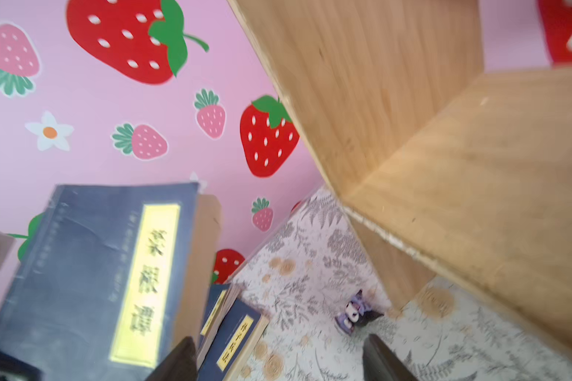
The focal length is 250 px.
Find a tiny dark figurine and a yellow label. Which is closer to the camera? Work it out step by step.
Tiny dark figurine: at (358, 313), depth ≈ 35.2 cm
Yellow label: at (137, 333), depth ≈ 14.6 cm
Compare the depths: 14.6 < 35.2
Answer: yellow label
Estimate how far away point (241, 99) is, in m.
0.568
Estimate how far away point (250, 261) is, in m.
0.621
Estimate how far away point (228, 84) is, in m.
0.547
